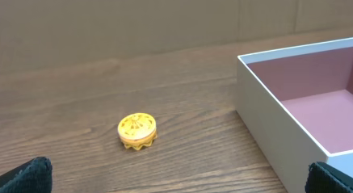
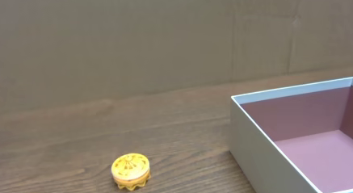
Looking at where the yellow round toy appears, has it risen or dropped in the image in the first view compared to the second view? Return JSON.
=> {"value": "risen"}
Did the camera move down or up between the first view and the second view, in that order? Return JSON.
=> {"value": "up"}
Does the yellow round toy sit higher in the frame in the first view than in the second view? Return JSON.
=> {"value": "yes"}
